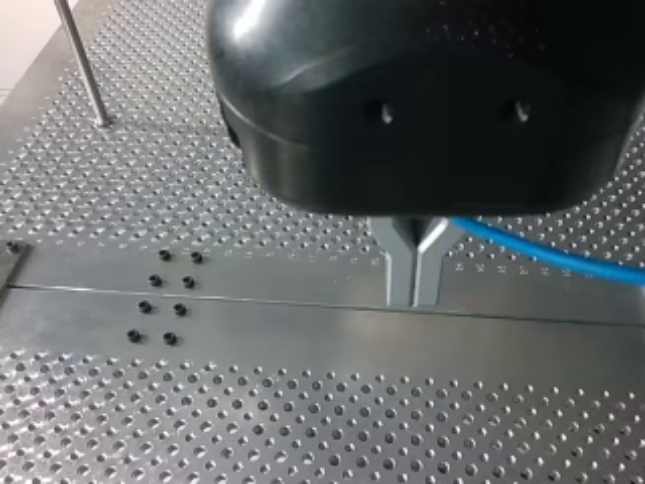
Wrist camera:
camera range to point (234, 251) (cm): 59.1
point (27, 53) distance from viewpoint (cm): 182.7
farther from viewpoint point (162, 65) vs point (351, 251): point (162, 65)
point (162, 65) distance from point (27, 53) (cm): 123.8
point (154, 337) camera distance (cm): 52.8
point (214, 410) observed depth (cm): 48.0
